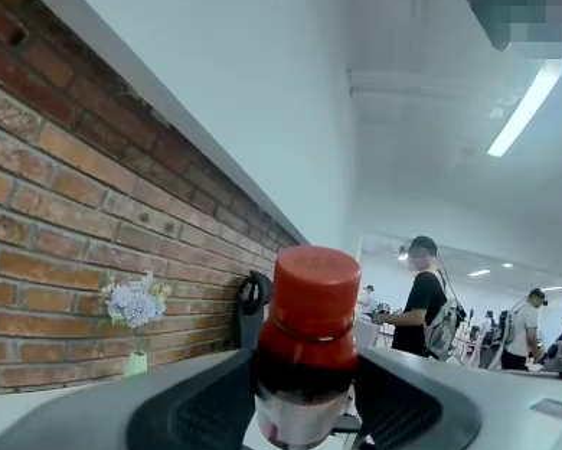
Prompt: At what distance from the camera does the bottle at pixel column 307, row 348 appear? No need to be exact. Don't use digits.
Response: Three inches

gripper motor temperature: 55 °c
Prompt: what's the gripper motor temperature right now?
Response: 55 °c

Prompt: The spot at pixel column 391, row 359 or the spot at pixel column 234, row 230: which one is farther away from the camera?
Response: The spot at pixel column 234, row 230

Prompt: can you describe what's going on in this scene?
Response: a gripper with dark fingers is holding a bottle with a red cap in a bright room. there's a brick wall with pale flowers in a vase on the left, and a few people wearing caps and backpack-like gear are standing on the right.

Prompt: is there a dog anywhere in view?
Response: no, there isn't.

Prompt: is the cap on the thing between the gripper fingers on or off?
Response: the red cap is on.

